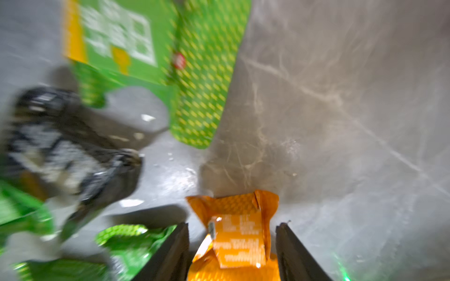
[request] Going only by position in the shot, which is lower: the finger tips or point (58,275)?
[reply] Point (58,275).
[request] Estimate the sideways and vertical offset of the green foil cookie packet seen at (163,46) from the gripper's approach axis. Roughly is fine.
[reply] 3 centimetres left, 9 centimetres up.
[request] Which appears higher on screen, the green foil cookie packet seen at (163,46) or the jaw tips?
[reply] The green foil cookie packet seen at (163,46).
